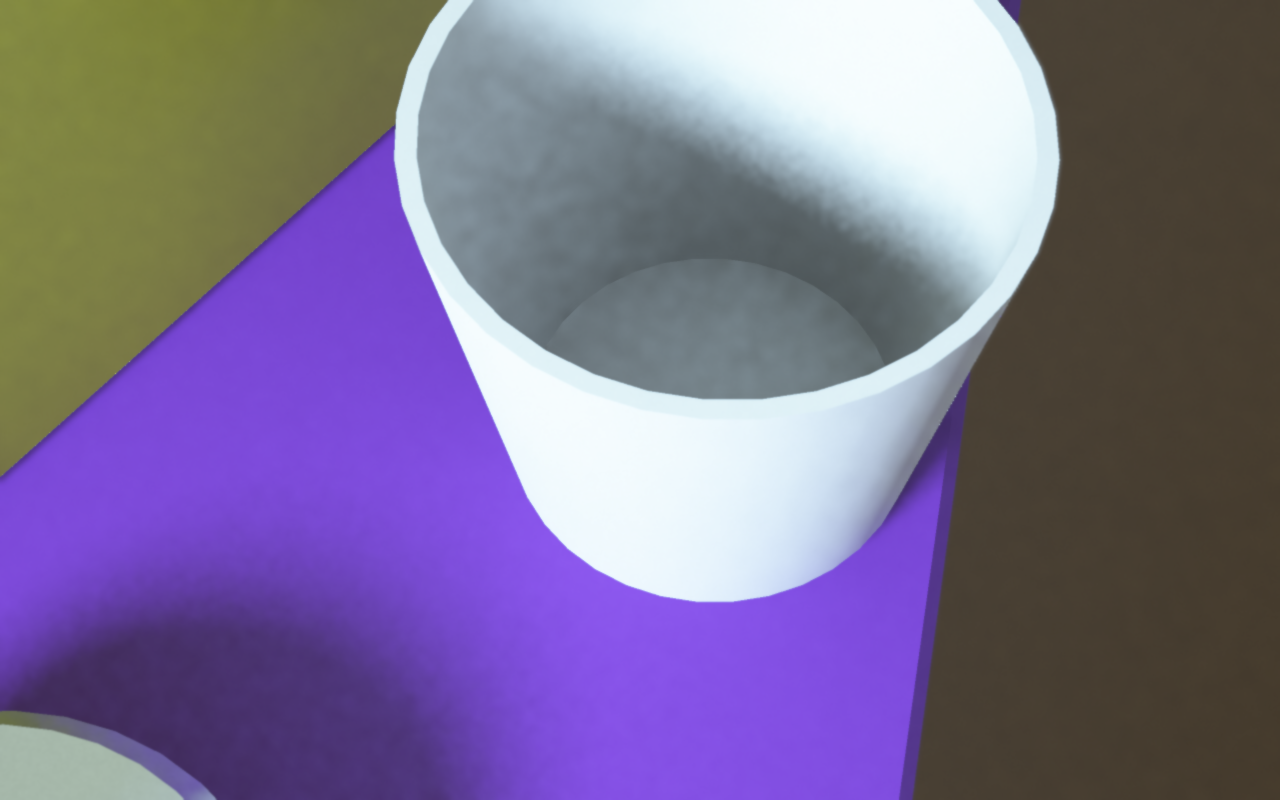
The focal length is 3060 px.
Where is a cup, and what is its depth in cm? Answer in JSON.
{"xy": [723, 257], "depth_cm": 49.6}
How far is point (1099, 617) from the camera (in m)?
1.501
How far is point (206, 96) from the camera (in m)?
0.459
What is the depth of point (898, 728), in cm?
45.7
